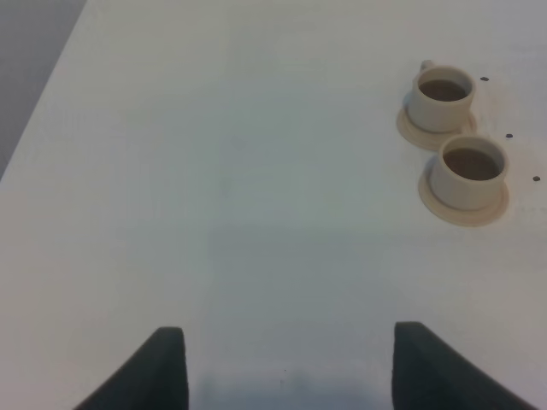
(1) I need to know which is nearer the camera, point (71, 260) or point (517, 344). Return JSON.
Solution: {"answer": "point (517, 344)"}
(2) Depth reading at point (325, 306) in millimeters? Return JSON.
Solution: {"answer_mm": 396}
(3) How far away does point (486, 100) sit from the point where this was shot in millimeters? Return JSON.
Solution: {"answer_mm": 516}
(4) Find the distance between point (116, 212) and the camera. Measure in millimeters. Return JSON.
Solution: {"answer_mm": 459}
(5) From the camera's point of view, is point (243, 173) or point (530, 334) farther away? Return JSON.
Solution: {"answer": "point (243, 173)"}
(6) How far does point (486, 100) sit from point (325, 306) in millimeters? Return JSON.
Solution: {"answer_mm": 275}
